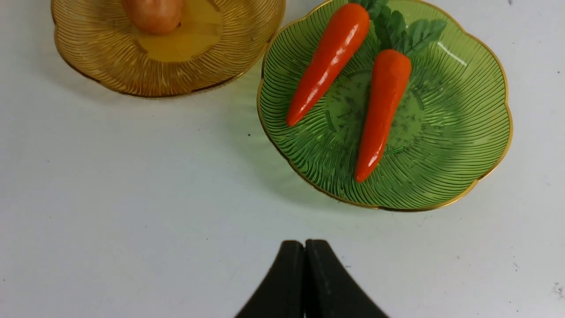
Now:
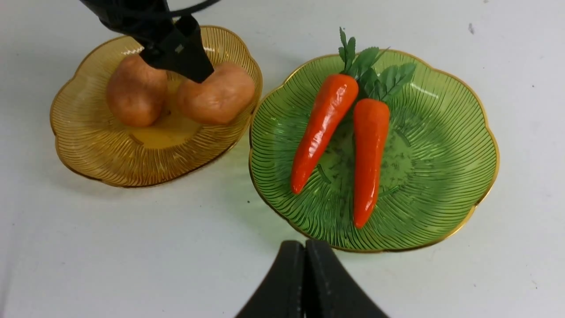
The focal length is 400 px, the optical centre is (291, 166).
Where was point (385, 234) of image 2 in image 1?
[381, 192]
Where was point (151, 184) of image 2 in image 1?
[152, 97]
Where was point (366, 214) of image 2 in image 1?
[368, 170]
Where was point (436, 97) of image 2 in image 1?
[461, 63]
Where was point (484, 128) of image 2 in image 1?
[503, 104]
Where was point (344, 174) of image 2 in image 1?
[351, 125]
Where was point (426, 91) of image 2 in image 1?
[452, 54]
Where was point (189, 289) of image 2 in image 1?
[177, 210]
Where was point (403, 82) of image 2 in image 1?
[430, 39]
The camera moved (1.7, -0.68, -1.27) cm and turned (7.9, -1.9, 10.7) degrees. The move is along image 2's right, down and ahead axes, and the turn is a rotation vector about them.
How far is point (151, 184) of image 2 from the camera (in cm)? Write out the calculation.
Same point in image 1: (152, 97)
Lens distortion: small
Corrected for the turn = (152, 97) rotated by (-7.9, 1.9, -10.7) degrees = (163, 178)
Disparity in x = 163 − 151 = 12 px
Pixels from centre = 163 − 291 = -128 px
Depth = (focal length × move right − pixels from centre × move ahead) ÷ disparity = (400 × 1.7 − (-128) × (-1.27)) ÷ 12 = (680 − 162.56) ÷ 12 = 517.44 ÷ 12 = 43.1 cm
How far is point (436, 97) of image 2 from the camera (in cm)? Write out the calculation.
Same point in image 1: (461, 63)
Lens distortion: small
Corrected for the turn = (461, 63) rotated by (-7.9, 1.9, -10.7) degrees = (455, 89)
Disparity in x = 455 − 436 = 19 px
Pixels from centre = 455 − 291 = 164 px
Depth = (focal length × move right − pixels from centre × move ahead) ÷ disparity = (400 × 1.7 − 164 × (-1.27)) ÷ 19 = (680 − (-208.28)) ÷ 19 = 888.28 ÷ 19 = 46.8 cm
